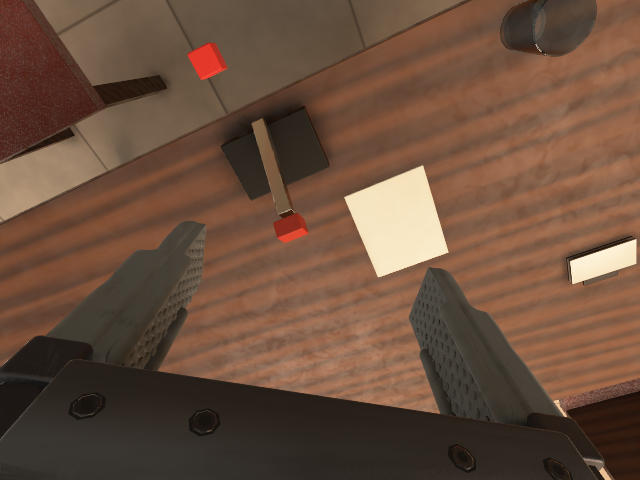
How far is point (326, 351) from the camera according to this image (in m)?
0.719

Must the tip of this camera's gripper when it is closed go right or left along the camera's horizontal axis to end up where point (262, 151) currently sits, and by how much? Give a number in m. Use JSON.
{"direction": "left", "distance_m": 0.072}

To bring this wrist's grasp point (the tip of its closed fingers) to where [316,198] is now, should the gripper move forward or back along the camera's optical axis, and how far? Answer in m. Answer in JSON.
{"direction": "forward", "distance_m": 0.405}

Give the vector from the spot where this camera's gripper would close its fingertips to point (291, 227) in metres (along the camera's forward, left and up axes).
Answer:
(0.260, 0.031, 0.029)

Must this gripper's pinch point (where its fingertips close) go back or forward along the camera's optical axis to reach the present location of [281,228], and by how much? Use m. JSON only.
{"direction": "forward", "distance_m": 0.263}

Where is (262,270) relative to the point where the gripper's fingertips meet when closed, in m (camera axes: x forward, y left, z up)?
(0.468, 0.100, -0.040)

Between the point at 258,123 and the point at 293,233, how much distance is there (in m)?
0.164

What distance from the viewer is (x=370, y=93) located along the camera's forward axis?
48.5 centimetres

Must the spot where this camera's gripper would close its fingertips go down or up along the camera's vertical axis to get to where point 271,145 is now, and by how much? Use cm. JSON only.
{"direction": "up", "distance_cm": 13.7}

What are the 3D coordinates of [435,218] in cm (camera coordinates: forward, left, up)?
(57.6, -19.0, 3.5)

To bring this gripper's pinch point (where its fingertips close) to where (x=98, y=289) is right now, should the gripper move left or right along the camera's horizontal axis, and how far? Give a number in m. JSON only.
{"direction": "left", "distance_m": 0.056}

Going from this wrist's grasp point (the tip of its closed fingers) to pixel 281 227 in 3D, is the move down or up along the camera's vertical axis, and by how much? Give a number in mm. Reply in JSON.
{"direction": "up", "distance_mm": 30}

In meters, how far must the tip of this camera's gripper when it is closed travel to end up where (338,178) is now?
0.406

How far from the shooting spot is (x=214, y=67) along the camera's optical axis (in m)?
0.346

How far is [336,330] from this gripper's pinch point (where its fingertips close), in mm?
565

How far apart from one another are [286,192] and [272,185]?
0.80 inches

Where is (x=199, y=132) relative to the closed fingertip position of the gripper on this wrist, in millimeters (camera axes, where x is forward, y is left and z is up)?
(352, 172, 170)

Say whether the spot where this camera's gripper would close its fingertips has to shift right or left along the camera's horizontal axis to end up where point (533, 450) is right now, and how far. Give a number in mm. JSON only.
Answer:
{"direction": "right", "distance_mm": 41}

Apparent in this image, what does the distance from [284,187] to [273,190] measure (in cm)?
1.4

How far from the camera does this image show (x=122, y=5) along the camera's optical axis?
1041 millimetres
